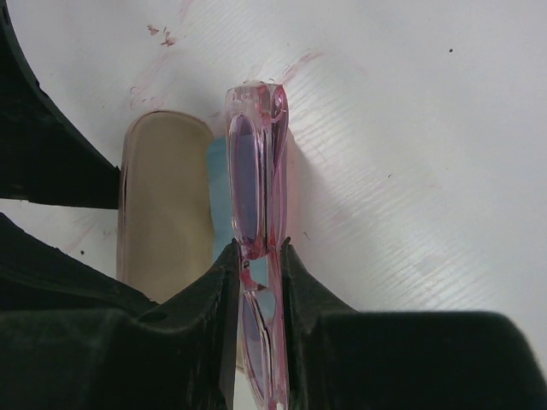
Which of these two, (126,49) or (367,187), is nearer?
(367,187)

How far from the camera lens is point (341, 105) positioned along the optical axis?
0.22 m

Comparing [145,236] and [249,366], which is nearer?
[249,366]

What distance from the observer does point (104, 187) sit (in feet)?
0.65

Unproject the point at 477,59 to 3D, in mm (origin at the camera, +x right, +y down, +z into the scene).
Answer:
(124, -91, 203)

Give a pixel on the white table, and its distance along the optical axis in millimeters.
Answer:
(410, 128), 212 millimeters

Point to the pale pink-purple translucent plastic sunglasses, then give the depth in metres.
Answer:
[257, 171], 0.130 metres

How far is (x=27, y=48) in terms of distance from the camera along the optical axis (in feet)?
0.87

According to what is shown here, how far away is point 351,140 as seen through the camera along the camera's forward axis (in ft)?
0.72

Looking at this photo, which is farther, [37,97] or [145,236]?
[145,236]

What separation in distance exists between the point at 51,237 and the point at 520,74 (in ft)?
1.14

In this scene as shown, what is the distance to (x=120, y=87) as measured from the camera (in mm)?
251

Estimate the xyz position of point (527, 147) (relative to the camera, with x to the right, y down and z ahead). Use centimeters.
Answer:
(15.1, -3.6, 19.9)

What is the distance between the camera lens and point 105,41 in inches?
9.92

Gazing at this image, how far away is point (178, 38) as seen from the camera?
0.790 feet

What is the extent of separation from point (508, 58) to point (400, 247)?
5.18 inches

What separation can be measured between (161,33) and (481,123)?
8.90 inches

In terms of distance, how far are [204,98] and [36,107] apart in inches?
4.19

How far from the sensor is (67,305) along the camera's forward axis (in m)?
0.11
